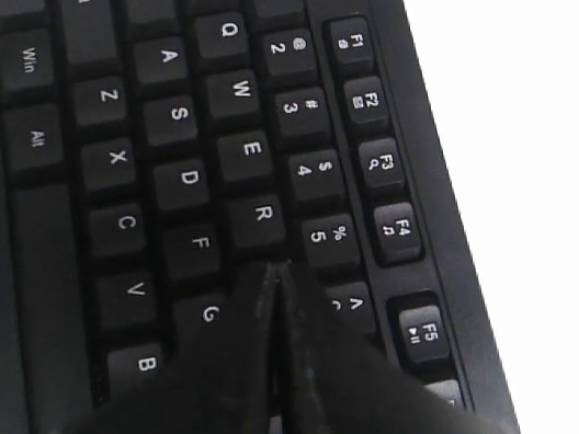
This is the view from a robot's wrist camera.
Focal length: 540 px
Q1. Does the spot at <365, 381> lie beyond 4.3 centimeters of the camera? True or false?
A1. True

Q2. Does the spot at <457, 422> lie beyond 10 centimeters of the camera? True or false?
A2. False

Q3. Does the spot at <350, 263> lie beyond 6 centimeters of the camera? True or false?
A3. True

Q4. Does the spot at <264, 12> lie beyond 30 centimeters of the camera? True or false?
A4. False

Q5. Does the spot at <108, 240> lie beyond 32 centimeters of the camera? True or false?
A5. False

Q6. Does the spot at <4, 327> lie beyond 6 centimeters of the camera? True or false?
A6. True

